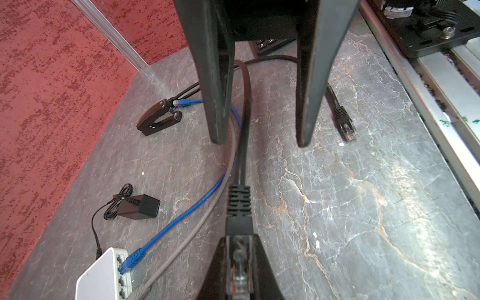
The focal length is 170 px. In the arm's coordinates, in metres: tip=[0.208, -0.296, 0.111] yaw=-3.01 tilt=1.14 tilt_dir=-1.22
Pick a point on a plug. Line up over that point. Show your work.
Plug: pixel (345, 126)
Spot straight below the gripper: (281, 260)
Error right in the picture ≈ 0.098 m
Error up in the picture ≈ 0.119 m
Picture right, in the arm's axes = (cos(yaw), sin(yaw)) = (cos(-3.01), sin(-3.01)) = (-0.991, -0.131)
Picture up, in the arm's axes = (-sin(yaw), cos(yaw)) = (0.131, -0.991)
Move = error right * picture right + error up * picture up = 0.098 * (-0.991, -0.131) + 0.119 * (0.131, -0.991) = (-0.082, -0.131) m
Goal = tip + move = (0.208, -0.296) + (-0.082, -0.131) = (0.126, -0.427) m
Distance to move = sqrt((-0.082)^2 + (-0.131)^2) = 0.155 m
Lined up to begin with (within 0.02 m)? 0.155 >= 0.02, so no
